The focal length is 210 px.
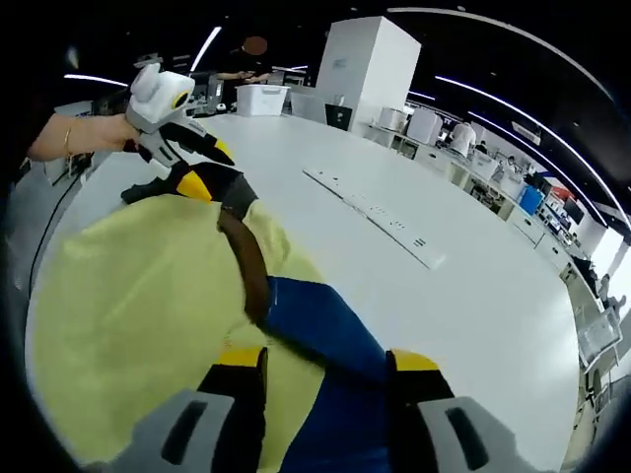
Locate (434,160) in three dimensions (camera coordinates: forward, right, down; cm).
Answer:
(172.1, 110.5, -94.0)

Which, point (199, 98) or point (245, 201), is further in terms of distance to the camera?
point (199, 98)

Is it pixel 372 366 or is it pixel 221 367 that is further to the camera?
pixel 372 366

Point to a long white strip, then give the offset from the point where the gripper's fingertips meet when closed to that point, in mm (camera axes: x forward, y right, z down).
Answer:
(375, 215), offset (178, 66, -114)

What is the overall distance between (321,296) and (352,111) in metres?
2.702

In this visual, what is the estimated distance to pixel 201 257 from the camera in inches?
6.89

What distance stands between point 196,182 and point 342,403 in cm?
24.6

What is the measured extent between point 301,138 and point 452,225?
22.02 inches

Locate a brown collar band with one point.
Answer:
(242, 261)

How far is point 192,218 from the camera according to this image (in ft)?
0.707

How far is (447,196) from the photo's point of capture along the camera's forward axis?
505mm

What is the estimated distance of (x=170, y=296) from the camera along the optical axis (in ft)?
0.447

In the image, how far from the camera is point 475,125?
411.8 cm

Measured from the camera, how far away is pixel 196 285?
15.2cm

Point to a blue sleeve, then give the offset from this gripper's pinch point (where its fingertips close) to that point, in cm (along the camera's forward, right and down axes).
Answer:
(325, 335), offset (0.6, -1.0, 0.1)

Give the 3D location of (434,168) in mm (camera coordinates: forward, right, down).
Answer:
(1758, 1110, -855)

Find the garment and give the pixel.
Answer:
(138,296)

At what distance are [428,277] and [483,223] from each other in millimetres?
390

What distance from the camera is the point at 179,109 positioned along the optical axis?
0.550 feet

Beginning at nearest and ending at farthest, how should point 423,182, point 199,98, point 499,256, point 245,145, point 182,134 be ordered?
point 182,134 → point 499,256 → point 245,145 → point 423,182 → point 199,98

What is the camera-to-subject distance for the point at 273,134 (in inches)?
24.99
